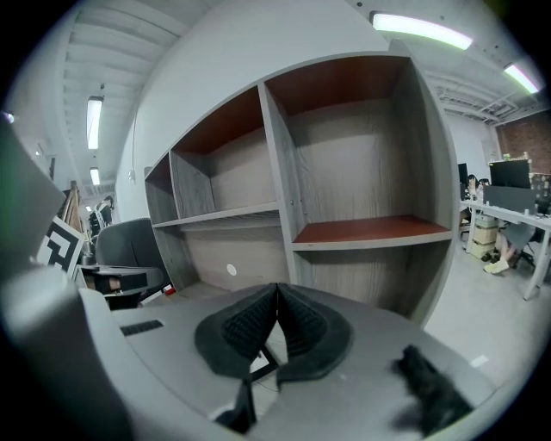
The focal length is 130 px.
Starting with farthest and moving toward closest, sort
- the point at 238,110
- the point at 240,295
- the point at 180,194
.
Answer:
1. the point at 180,194
2. the point at 238,110
3. the point at 240,295

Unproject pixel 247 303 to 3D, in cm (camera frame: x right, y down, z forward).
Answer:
(-2.0, 5.3, 7.3)

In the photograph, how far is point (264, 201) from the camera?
343 mm

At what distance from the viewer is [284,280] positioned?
14.76 inches

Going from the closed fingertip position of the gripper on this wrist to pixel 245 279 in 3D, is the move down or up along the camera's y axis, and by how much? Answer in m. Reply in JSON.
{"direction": "down", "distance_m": 0.164}

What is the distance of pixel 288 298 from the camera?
9.1 cm

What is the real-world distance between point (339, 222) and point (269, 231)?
0.605 feet

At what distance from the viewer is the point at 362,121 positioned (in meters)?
0.208

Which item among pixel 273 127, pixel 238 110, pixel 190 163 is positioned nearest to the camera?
pixel 273 127

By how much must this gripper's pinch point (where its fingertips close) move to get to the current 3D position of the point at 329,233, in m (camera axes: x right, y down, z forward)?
(0.091, -0.031, 0.099)

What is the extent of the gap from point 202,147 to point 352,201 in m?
0.438

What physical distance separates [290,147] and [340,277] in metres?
0.331

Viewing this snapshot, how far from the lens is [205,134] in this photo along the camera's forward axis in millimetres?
270

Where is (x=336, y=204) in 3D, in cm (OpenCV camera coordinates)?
(12.9, -3.5, 27.4)

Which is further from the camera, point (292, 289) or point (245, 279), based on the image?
point (245, 279)

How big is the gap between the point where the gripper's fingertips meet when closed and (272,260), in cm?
27.7

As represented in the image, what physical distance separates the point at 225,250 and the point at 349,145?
1.608ft

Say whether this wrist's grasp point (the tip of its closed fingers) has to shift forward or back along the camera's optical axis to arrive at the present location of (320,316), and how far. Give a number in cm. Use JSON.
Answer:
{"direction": "back", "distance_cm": 4.7}

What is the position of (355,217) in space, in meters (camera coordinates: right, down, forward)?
(0.170, -0.007, 0.263)

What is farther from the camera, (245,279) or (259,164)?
(245,279)

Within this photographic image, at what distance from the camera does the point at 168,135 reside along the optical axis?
46.9 centimetres

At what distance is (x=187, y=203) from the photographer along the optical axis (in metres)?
0.328

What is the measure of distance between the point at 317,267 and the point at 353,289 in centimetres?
11.9

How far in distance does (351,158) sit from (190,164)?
0.441 meters

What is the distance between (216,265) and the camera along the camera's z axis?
49.9cm

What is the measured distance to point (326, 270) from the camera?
312 mm

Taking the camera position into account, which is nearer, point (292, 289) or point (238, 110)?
point (292, 289)
